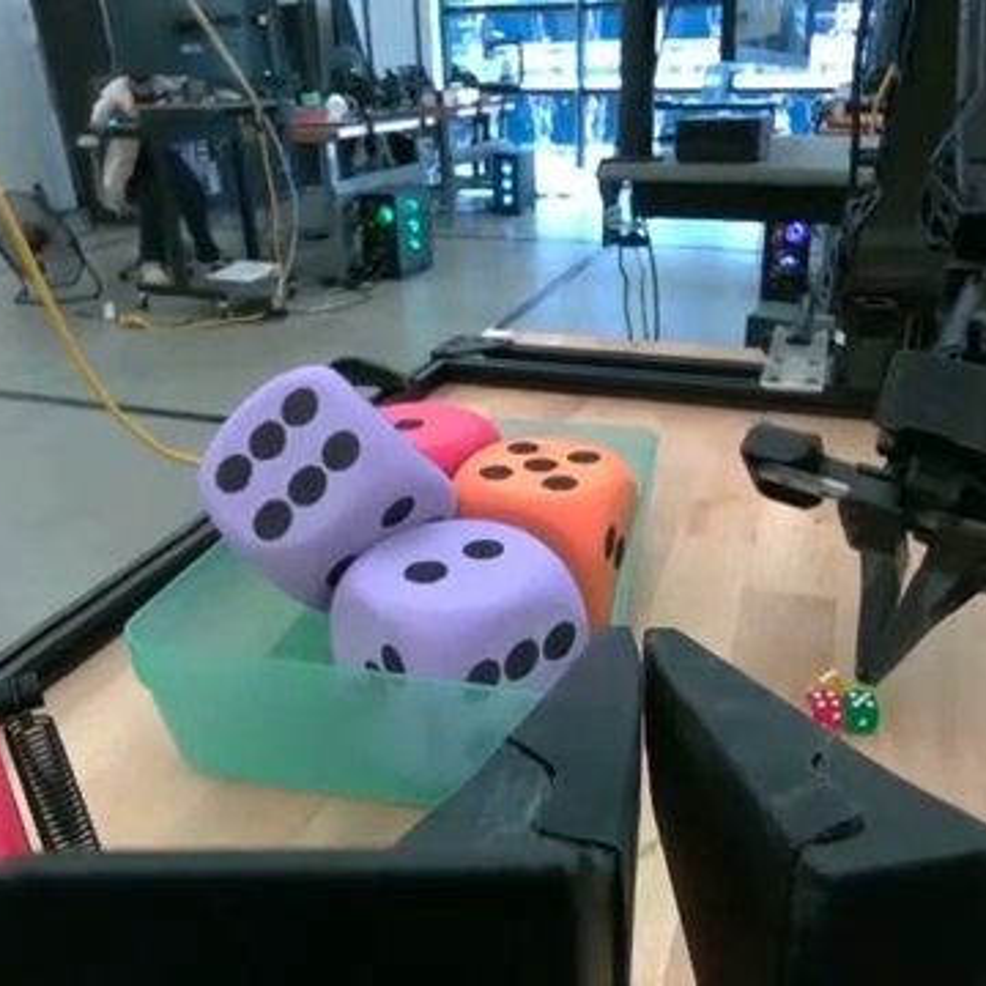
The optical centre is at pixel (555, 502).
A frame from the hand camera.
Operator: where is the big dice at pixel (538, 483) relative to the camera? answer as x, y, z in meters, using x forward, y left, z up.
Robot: 0.416, 0.008, 0.009
